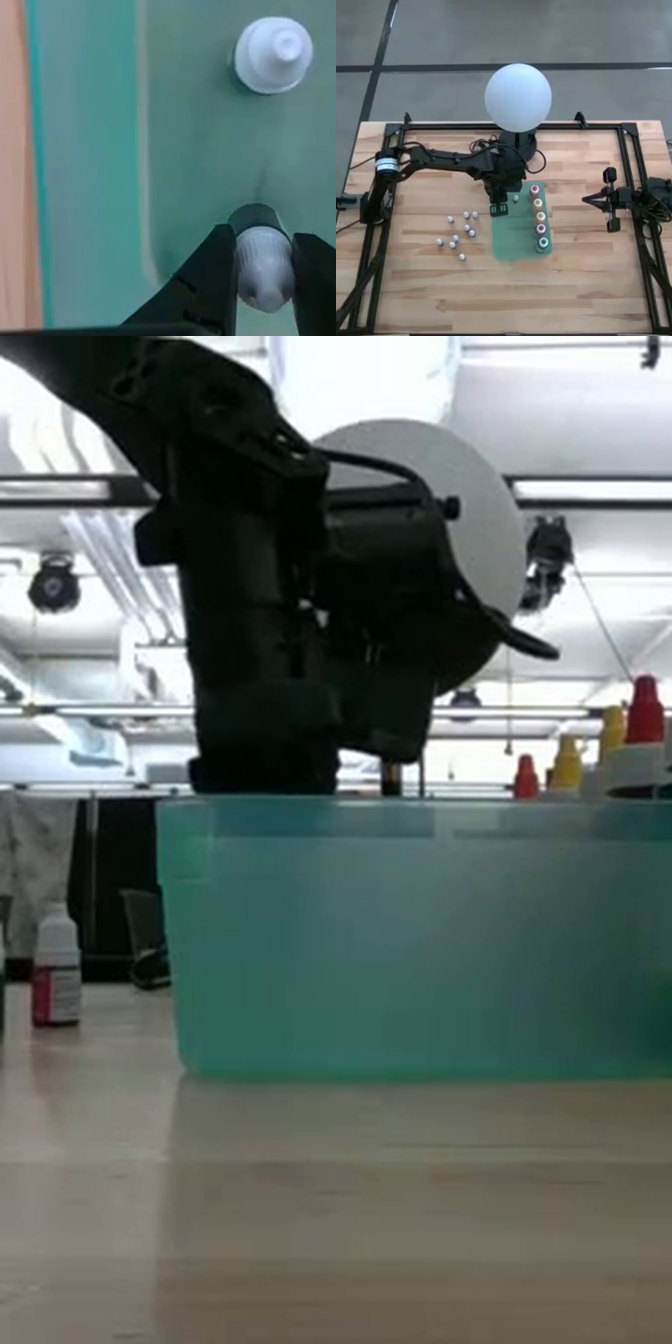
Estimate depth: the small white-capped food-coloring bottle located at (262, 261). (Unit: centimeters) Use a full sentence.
The z-distance from the camera to the small white-capped food-coloring bottle located at (262, 261) is 9.7cm.
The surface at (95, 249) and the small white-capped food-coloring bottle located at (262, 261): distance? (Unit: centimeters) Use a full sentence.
A string stretched from the surface at (95, 249) to the small white-capped food-coloring bottle located at (262, 261) would measure 6.4cm.
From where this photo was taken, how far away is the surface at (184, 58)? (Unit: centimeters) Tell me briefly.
Measured from the camera, the surface at (184, 58) is 12.7cm away.
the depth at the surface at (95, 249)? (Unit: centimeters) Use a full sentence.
The z-distance from the camera to the surface at (95, 249) is 14.0cm.
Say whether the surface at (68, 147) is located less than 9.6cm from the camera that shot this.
no
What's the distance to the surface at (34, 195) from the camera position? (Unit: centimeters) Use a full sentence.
The photo places the surface at (34, 195) at a depth of 13.9cm.
